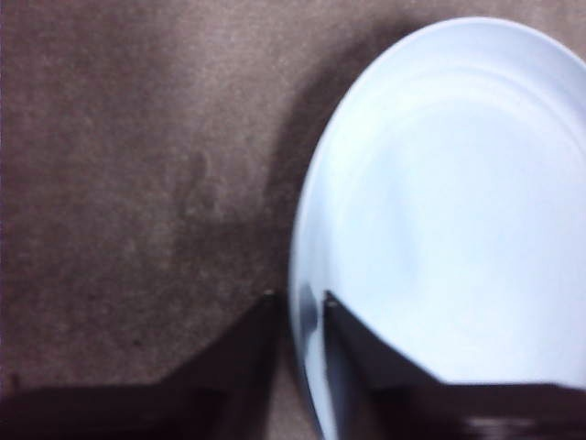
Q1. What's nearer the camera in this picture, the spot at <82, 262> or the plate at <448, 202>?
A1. The spot at <82, 262> is closest.

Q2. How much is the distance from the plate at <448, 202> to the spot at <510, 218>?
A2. It's about 0.033 meters.

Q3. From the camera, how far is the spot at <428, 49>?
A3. Looks like 0.157 meters.

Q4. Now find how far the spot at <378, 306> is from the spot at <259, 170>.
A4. I'd say 0.064 meters.

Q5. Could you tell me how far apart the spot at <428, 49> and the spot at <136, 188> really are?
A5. About 0.116 meters, straight-line.

